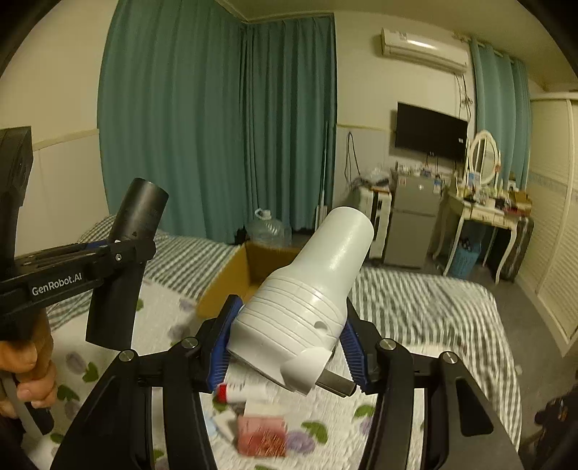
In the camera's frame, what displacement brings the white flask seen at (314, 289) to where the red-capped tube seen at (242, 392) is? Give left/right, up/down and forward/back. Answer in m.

Left 0.083m, down 0.216m and forward 0.197m

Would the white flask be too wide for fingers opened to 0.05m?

No

